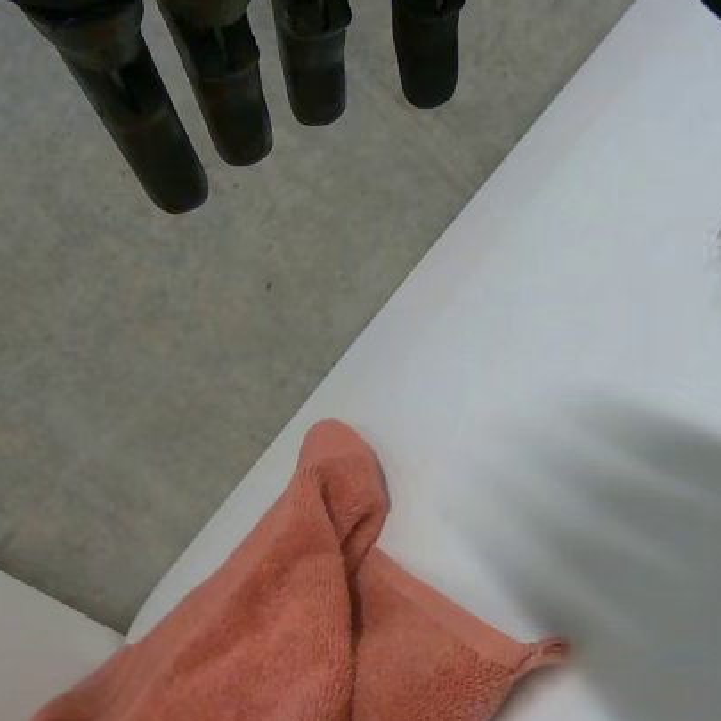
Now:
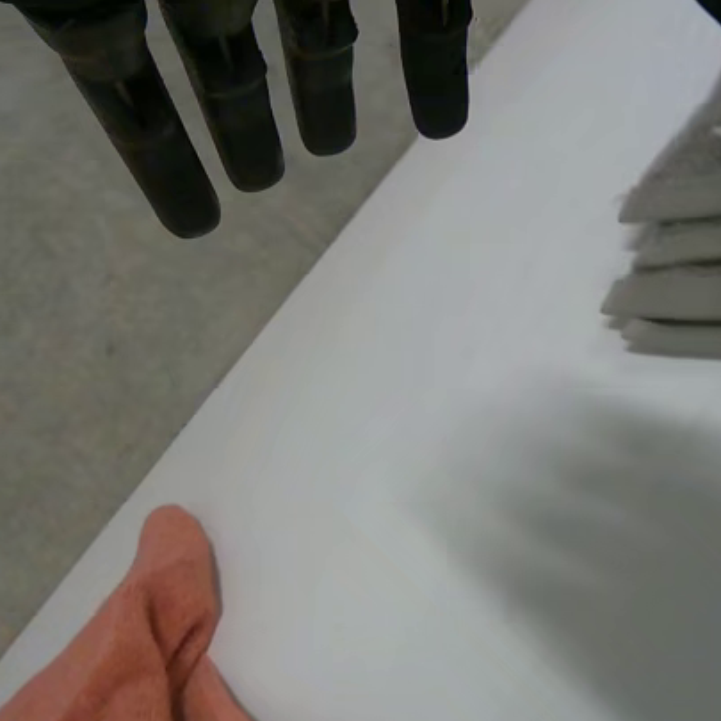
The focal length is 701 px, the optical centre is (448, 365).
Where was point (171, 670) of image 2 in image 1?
[345, 552]
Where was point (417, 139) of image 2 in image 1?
[570, 80]
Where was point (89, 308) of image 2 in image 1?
[251, 244]
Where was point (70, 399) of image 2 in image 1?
[231, 332]
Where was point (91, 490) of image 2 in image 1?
[247, 422]
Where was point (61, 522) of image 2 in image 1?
[218, 451]
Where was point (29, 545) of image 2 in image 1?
[189, 471]
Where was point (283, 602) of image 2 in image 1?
[459, 489]
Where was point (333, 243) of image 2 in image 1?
[484, 184]
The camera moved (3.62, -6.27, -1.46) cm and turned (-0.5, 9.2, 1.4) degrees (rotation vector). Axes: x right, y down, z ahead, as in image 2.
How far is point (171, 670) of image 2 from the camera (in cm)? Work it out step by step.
In image 1: (345, 552)
Lens distortion: small
Without the rotation = (345, 552) rotated by (0.5, -9.2, -1.4) degrees = (231, 556)
Disparity in y = 556 - 670 = -114 px
Pixels from centre = 556 - 365 = 191 px
Depth = (focal length * move down - pixels from centre * move ahead) / disparity = (701 * (-6.27) - 191 * (-1.46)) / (-114) = (-4395.27 - (-278.86)) / (-114) = -4116.41 / (-114) = 36.1 cm
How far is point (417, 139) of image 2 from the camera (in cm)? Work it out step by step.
In image 1: (570, 80)
Lens distortion: small
Without the rotation = (570, 80) rotated by (0.5, -9.2, -1.4) degrees = (450, 75)
Disparity in y = 75 - 139 = -64 px
Pixels from centre = 75 - 365 = -290 px
Depth = (focal length * move down - pixels from centre * move ahead) / disparity = (701 * (-6.27) - (-290) * (-1.46)) / (-64) = (-4395.27 - 423.4) / (-64) = -4818.67 / (-64) = 75.3 cm
